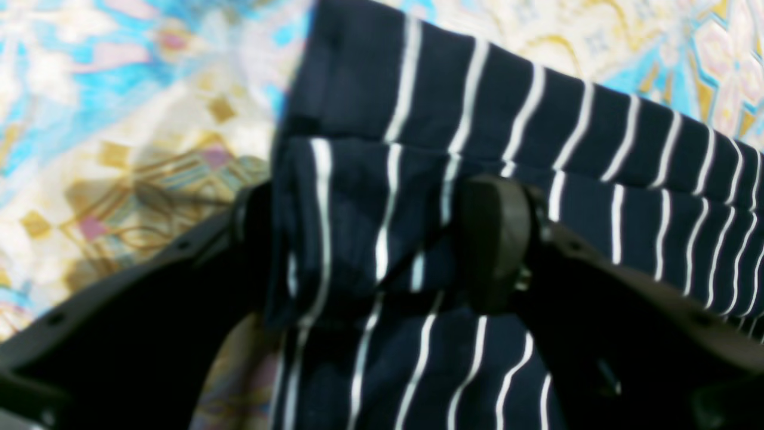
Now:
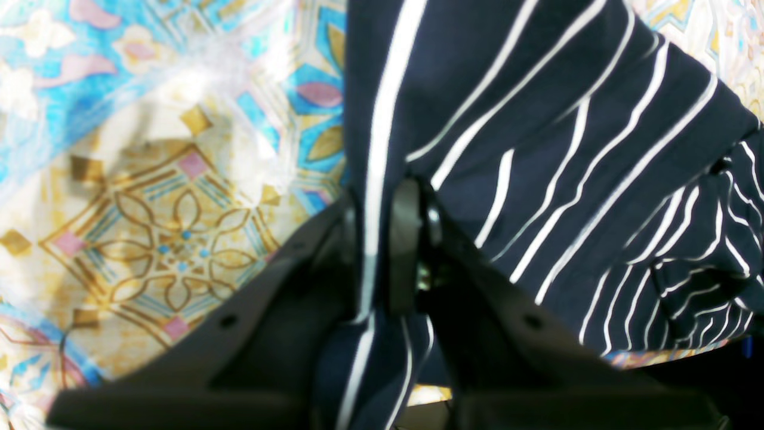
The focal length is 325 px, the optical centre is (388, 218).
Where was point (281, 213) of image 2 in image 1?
hidden
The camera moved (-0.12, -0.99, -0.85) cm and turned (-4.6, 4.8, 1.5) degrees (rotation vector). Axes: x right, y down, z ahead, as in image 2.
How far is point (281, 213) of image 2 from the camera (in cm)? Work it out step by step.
Match in image 1: hidden, so can't triangulate
Estimated depth ≈ 12.5 cm
